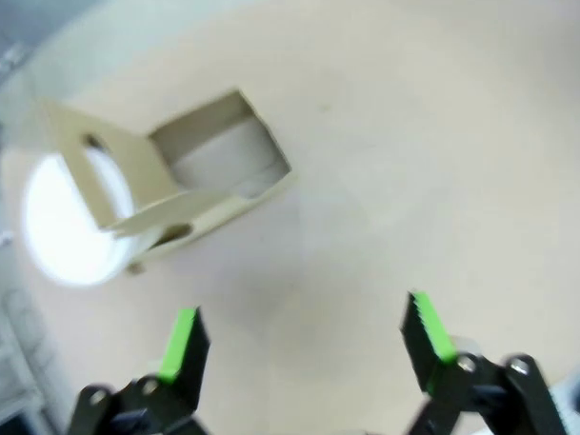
Q: Which is closer to where the photo was taken from, pixel (350, 331) or pixel (237, 102)?
A: Pixel (237, 102).
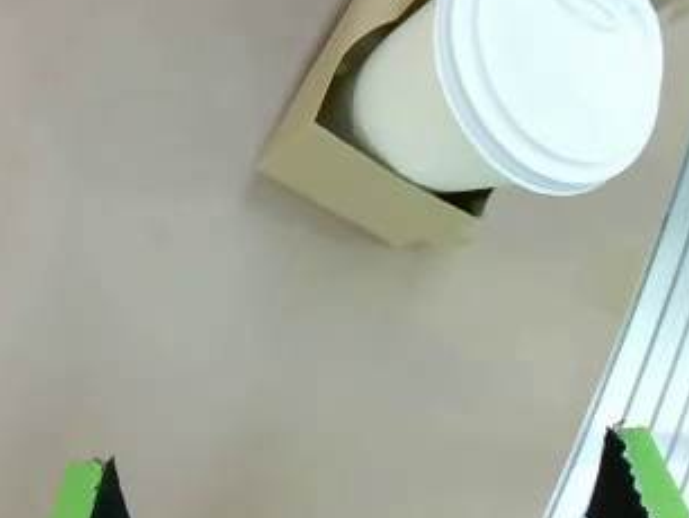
Q: Which is closer to where the photo was taken from, pixel (91, 111) or pixel (91, 496)?
A: Pixel (91, 496).
